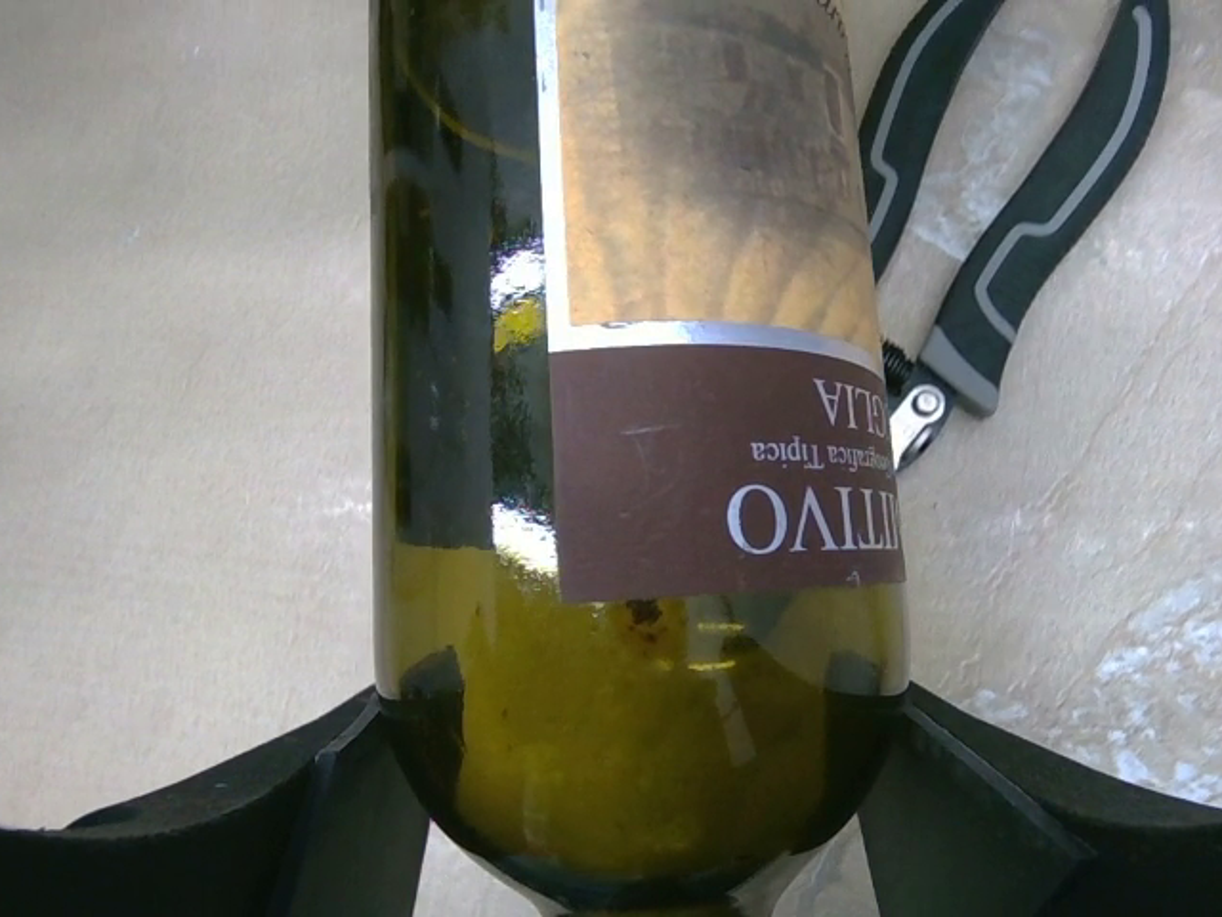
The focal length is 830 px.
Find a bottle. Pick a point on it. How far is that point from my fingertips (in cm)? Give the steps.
Where the fingertips would meet: at (645, 673), depth ≈ 14.6 cm
Bottle: at (640, 640), depth ≈ 8.5 cm
Forward = object depth − fingertip depth = 8.5 − 14.6 = -6.1 cm
Right of the fingertips ≈ 0.0 cm
Down from the fingertips ≈ -1.8 cm
Distance = √(forward² + right² + down²) = √((-6.1)² + 0.0² + (-1.8)²) = 6.4 cm
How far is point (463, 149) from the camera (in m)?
0.095
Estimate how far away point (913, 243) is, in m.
0.193
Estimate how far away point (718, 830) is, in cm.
8.7
